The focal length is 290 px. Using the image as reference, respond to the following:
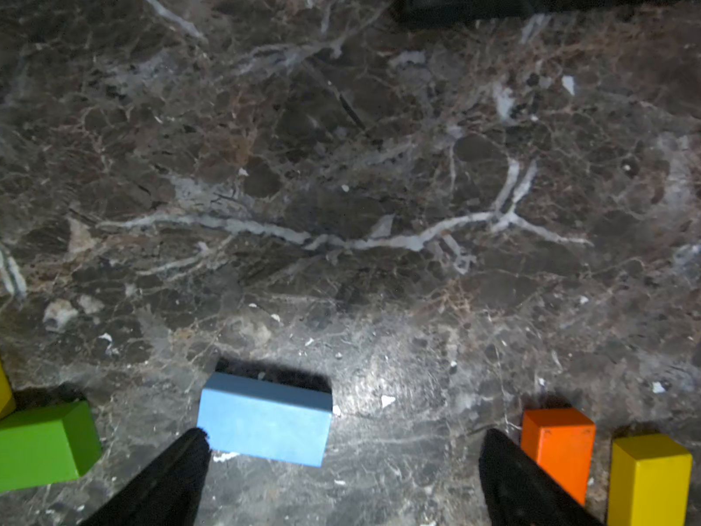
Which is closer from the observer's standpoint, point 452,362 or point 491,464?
point 491,464

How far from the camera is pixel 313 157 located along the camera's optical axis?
0.437ft

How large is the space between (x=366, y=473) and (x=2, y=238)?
8.05 inches

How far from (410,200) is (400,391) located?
90 mm

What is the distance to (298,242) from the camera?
138 mm

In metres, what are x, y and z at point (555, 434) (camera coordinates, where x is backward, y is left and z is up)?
(-0.148, -0.101, -0.079)

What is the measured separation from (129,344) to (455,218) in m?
0.166

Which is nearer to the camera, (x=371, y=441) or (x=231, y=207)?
(x=231, y=207)

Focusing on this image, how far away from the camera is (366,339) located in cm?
14.8

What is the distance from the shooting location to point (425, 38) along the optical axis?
0.427ft

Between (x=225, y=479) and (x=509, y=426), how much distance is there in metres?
0.155

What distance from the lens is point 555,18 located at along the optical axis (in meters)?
0.133

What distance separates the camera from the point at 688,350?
6.43 inches

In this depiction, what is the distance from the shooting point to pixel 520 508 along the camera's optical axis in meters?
0.073

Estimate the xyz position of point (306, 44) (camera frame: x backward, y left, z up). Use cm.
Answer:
(-12.7, 1.9, 8.6)

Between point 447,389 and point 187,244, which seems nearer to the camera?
point 187,244

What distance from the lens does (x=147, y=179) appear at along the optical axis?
0.129 meters

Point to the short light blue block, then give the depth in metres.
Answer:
(264, 416), 0.134 metres
